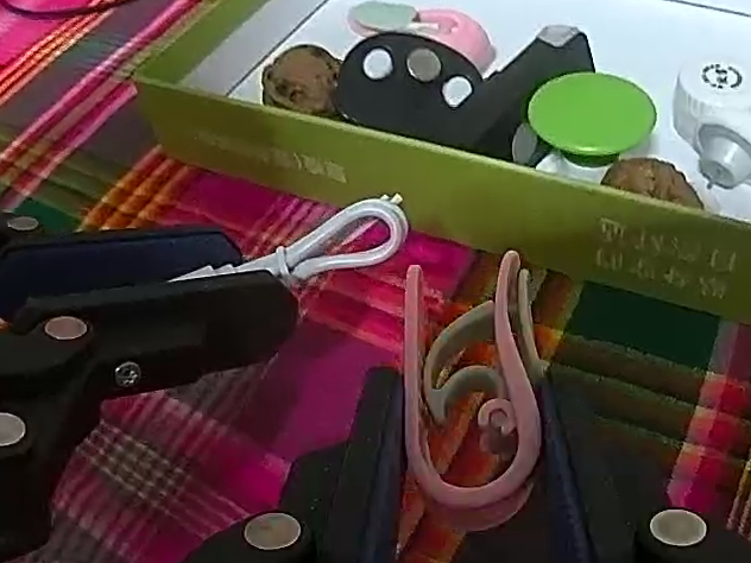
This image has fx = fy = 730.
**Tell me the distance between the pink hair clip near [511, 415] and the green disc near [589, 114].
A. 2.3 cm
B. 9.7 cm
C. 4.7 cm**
B

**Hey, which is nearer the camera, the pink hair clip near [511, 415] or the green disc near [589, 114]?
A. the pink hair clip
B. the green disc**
A

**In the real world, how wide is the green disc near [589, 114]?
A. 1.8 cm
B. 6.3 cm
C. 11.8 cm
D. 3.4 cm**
D

